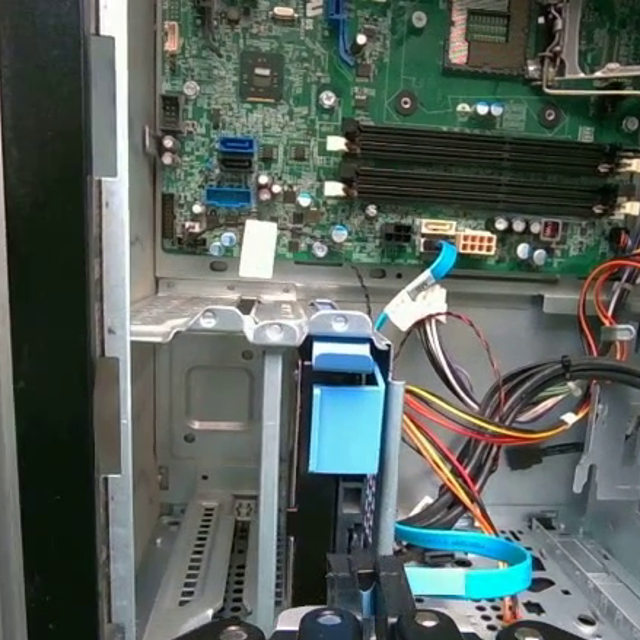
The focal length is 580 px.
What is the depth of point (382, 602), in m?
0.126
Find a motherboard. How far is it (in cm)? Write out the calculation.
Location: (381, 130)
Endpoints: (158, 137), (637, 137)
Size in the image = 637 - 158 = 479 px
Physical size ≈ 24.3 cm
Distance from the camera = focal length × physical size / size in the image = 580 × 24.3 / 479 = 29.4 cm
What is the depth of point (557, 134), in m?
0.293
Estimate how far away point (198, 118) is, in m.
0.277
